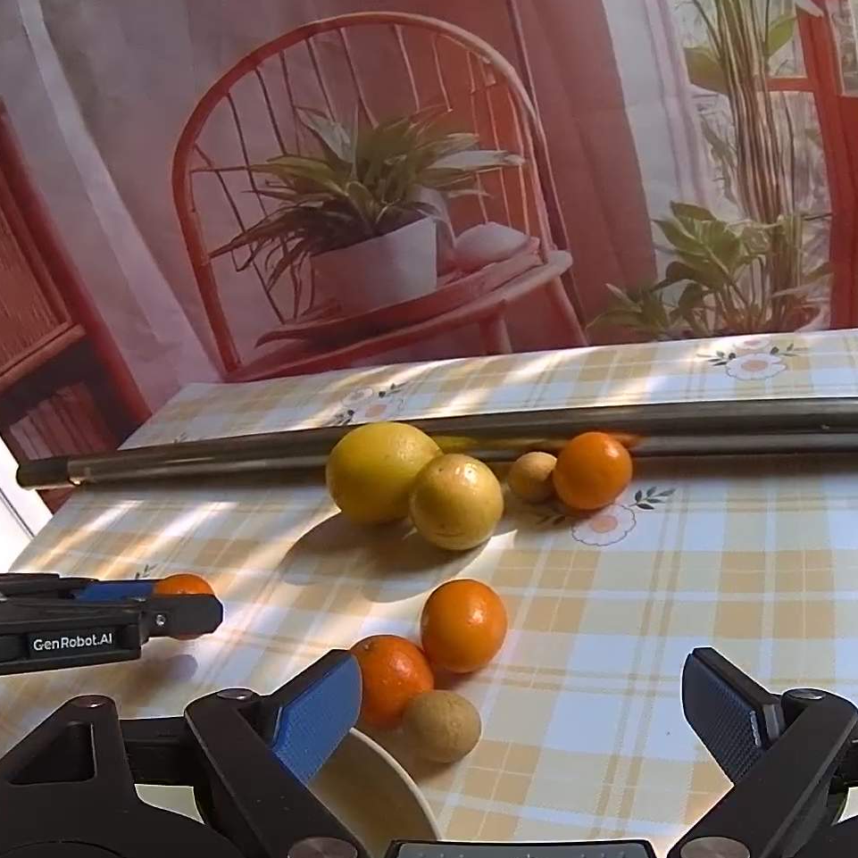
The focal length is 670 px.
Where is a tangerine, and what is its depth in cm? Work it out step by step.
Position in the image: (593, 469)
Opposite edges: (561, 501), (620, 442)
Size in pixels = sqrt((620 - 561)^2 + (501 - 442)^2) = 83 px
True size: about 3.9 cm
Distance = focal length * true size / size in pixels = 670 * 3.9 / 83 = 31.5 cm
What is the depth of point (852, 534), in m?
0.265
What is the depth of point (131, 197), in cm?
54.8
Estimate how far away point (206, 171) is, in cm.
56.1
